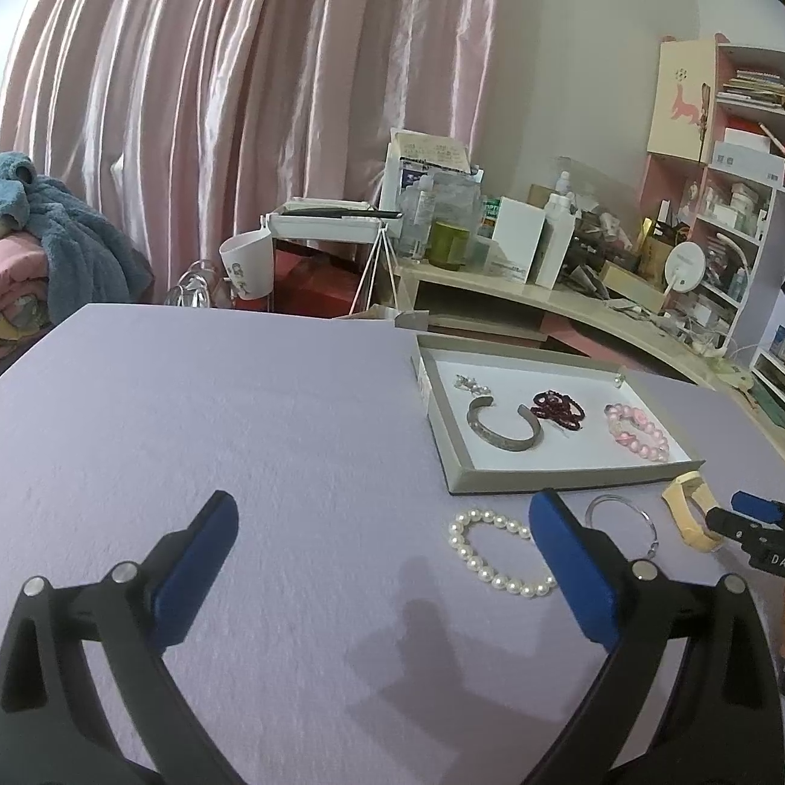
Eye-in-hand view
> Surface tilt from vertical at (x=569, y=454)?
89 degrees
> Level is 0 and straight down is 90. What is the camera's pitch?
34 degrees
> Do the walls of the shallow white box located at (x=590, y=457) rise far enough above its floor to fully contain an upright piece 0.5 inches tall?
yes
